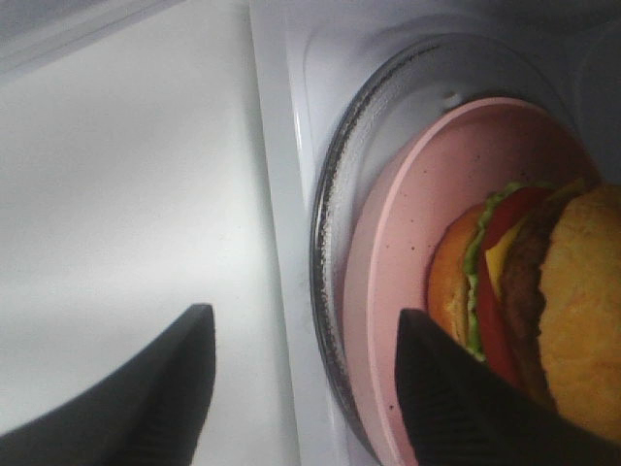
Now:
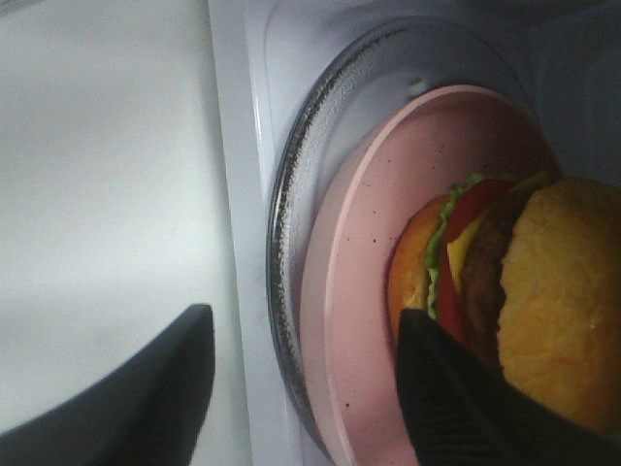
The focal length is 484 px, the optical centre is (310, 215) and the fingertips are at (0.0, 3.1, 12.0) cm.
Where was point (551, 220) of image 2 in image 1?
[589, 228]
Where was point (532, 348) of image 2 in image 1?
[574, 352]
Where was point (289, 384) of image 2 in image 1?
[334, 385]
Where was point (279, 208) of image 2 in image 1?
[321, 217]
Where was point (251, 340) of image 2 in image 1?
[297, 342]
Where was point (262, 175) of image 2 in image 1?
[304, 185]
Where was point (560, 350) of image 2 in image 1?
[603, 355]
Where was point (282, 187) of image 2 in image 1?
[323, 198]
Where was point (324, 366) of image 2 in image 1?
[368, 366]
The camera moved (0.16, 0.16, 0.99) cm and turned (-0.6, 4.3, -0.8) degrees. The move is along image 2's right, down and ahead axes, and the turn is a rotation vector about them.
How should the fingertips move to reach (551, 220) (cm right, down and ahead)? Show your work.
Match in image 1: (589, 228)
Lens distortion: small
Without the rotation = (589, 228) rotated by (0.6, -4.3, 0.8) degrees = (542, 226)
Parallax in x = 542 - 551 = -9 px, too small to triangulate
Depth ≈ 16.7 cm
Right of the camera = (x - centre x) × depth / focal length = (551 - 310) × 16.7 / 484 = 8.3 cm
Down from the camera = (y - centre y) × depth / focal length = (220 - 215) × 16.7 / 484 = 0.2 cm
Offset = (right, down, depth) - fingertips = (8.3, 0.2, 16.7) - (0.0, 3.1, 12.0) = (8.3, -2.9, 4.7) cm
Would closing now pinch that exact spot? no
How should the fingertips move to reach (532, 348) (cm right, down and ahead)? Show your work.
Match in image 1: (574, 352)
Lens distortion: small
Without the rotation = (574, 352) rotated by (0.6, -4.3, 0.8) degrees = (526, 345)
Parallax in x = 526 - 532 = -6 px, too small to triangulate
Depth ≈ 15.8 cm
Right of the camera ≈ 7.1 cm
Down from the camera ≈ 4.3 cm
Offset = (right, down, depth) - fingertips = (7.1, 4.3, 15.8) - (0.0, 3.1, 12.0) = (7.1, 1.2, 3.8) cm
Would closing now pinch that exact spot? no
